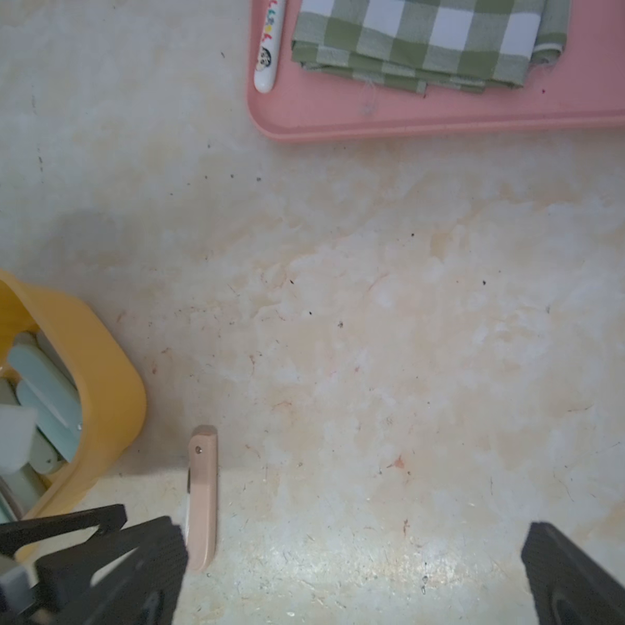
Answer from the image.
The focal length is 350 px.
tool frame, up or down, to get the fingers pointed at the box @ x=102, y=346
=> down
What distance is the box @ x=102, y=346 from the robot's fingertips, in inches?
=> about 10.4 in
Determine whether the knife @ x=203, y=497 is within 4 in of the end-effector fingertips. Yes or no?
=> no
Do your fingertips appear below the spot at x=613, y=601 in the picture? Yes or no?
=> no
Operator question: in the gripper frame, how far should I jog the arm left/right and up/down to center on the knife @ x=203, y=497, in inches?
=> left 4.8 in, then down 5.5 in
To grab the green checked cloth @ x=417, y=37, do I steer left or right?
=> right
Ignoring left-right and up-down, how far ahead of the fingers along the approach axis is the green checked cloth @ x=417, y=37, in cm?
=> about 23.7 cm
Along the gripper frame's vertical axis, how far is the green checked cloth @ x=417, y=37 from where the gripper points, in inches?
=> up 5.9 in
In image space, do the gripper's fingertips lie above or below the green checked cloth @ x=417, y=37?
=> below
